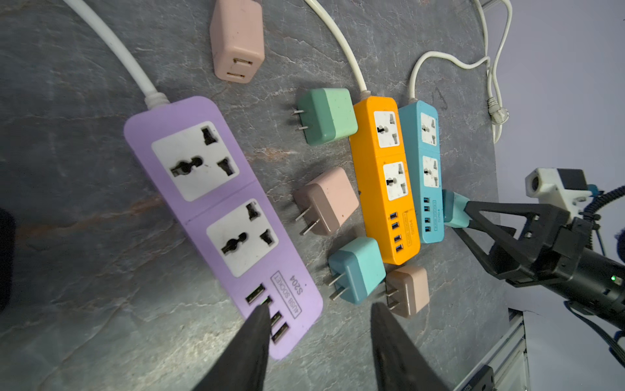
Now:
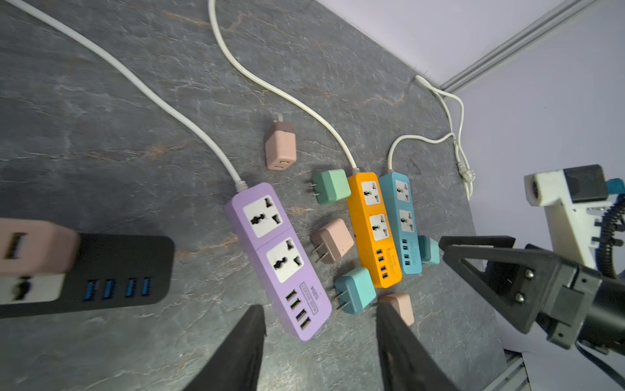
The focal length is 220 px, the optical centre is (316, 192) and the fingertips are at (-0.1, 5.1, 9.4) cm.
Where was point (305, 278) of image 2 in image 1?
[280, 264]
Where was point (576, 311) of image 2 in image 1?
out of view
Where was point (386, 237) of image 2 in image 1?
[404, 195]
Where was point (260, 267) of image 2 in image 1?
[198, 251]
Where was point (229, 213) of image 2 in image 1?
[132, 154]
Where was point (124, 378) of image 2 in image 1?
out of view
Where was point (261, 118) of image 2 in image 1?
out of view
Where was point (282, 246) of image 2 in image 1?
[239, 215]
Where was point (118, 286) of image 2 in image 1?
out of view
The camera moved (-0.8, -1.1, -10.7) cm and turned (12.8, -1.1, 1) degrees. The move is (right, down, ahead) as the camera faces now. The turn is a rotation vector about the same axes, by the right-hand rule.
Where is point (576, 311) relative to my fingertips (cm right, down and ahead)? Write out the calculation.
Same point in image 1: out of view, so can't triangulate
Depth by eye ≈ 17.3 cm
Right of the camera ≈ 20.5 cm
Down from the camera ≈ 8.9 cm
From the fingertips = (right, down, depth) − fingertips = (20.5, 8.9, 17.3) − (-0.1, 5.1, 9.4) = (20.6, 3.8, 7.9) cm
Between the fingers? no
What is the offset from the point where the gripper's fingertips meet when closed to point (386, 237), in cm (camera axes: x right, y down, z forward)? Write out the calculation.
Same point in image 1: (404, 195)
Lens distortion: small
With the camera's turn undone = (404, 195) rotated by (-12.8, 1.1, -1) degrees = (412, 244)
Disparity in x = 412 − 386 = 26 px
Pixels from centre = 412 − 316 = 96 px
Depth = (focal length × move right − pixels from centre × move ahead) / disparity = (220 × (-0.8) − 96 × (-10.7)) / 26 = (-176 − (-1027.2)) / 26 = 851.2 / 26 = 32.7 cm
Right of the camera ≈ 10.4 cm
Down from the camera ≈ 6.3 cm
From the fingertips = (right, down, depth) − fingertips = (10.4, 6.3, 32.7) − (-0.1, 5.1, 9.4) = (10.5, 1.2, 23.3) cm
Between the fingers? no
